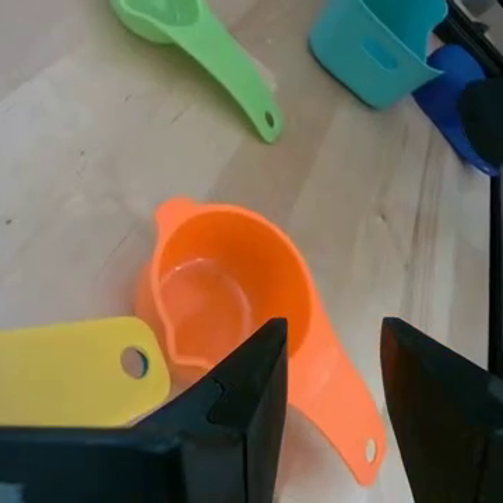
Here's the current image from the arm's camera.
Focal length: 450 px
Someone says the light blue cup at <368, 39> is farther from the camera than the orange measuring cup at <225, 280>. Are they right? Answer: yes
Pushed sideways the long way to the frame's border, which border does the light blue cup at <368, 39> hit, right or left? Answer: left
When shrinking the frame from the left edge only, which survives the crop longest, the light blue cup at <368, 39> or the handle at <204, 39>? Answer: the light blue cup
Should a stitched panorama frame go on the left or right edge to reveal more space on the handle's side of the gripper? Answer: left
